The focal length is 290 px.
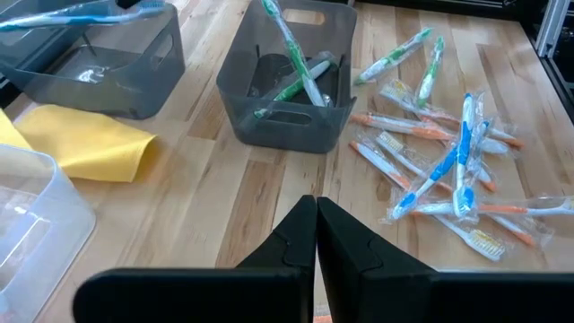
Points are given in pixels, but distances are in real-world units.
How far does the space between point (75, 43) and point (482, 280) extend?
564 mm

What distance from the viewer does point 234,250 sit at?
27.3cm

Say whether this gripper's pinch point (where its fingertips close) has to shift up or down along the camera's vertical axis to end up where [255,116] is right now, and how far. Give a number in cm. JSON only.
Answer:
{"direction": "up", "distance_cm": 6.9}

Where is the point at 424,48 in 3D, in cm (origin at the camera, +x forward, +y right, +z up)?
(47.1, 22.1, 18.8)

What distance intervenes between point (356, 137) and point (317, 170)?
7.0 cm

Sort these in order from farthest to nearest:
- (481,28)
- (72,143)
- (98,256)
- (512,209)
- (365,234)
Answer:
1. (481,28)
2. (72,143)
3. (512,209)
4. (98,256)
5. (365,234)

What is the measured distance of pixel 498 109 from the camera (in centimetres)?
39.5

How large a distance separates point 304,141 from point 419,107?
17.0 centimetres

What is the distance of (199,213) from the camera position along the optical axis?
0.293 metres

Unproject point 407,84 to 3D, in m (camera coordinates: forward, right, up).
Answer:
(0.418, 0.171, 0.114)

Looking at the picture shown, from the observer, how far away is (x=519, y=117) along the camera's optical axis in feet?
1.269

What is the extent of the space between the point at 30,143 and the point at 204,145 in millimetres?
196

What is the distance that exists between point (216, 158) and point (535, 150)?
38.8 cm

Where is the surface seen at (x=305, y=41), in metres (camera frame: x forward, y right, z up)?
(0.427, 0.024, 0.180)

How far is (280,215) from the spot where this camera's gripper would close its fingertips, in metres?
0.189

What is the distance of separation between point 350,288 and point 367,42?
482 mm

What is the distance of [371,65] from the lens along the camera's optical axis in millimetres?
428

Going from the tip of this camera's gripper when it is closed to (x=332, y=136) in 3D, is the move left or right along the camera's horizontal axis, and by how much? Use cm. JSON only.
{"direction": "right", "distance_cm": 3.7}

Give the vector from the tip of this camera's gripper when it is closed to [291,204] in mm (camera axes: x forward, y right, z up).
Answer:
(193, -7, -23)

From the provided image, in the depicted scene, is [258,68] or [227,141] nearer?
[227,141]

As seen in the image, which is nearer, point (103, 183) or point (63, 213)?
point (63, 213)

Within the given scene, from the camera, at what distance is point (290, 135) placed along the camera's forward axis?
320 mm

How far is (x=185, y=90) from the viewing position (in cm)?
39.7

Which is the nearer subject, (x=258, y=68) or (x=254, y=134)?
(x=254, y=134)

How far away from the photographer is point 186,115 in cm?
37.0

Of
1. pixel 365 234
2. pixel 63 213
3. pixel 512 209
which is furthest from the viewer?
pixel 512 209

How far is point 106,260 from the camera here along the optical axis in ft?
0.865
